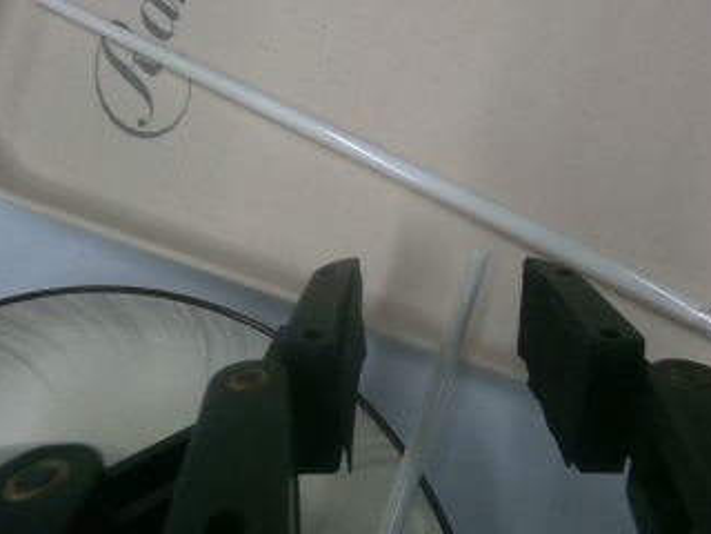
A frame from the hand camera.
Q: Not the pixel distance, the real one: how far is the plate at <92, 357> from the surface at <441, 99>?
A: 12.2cm.
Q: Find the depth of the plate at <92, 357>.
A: 13.7cm.
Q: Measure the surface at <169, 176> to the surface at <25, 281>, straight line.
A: 5.6cm.
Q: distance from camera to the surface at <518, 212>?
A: 13.8cm.
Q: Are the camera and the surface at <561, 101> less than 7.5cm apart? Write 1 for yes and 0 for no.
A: 0
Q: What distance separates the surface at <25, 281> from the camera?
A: 15.6cm.
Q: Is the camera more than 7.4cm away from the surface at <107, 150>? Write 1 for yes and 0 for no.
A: 1
